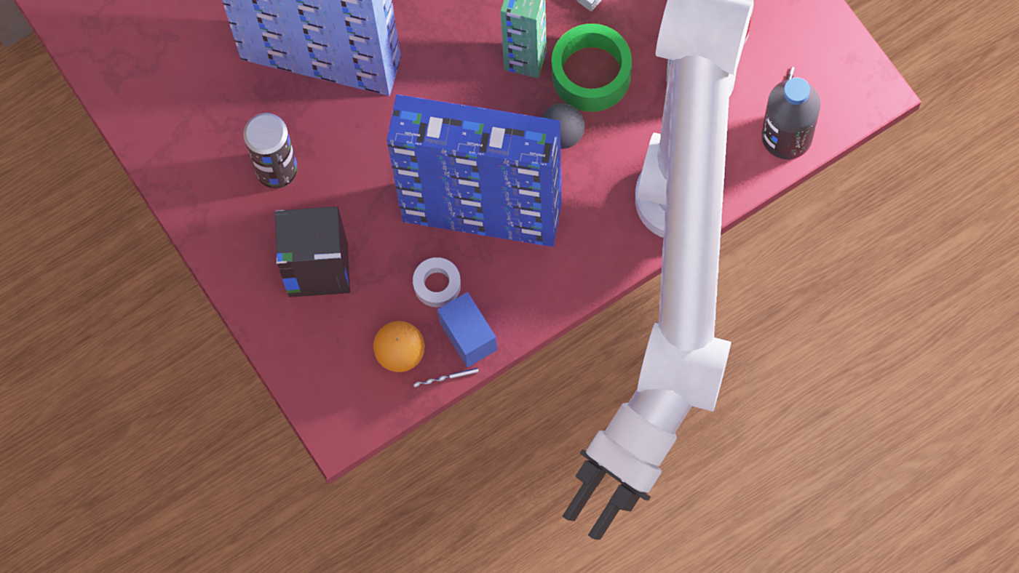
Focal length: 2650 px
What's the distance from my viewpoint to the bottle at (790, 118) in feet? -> 10.5 ft
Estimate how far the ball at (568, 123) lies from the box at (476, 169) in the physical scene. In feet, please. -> 0.8 ft
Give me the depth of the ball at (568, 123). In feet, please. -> 10.8 ft
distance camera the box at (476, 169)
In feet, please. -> 10.1 ft
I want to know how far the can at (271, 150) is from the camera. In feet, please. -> 10.5 ft
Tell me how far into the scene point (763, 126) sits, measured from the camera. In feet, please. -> 10.8 ft
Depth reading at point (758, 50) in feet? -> 11.0 ft
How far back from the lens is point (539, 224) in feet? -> 10.6 ft
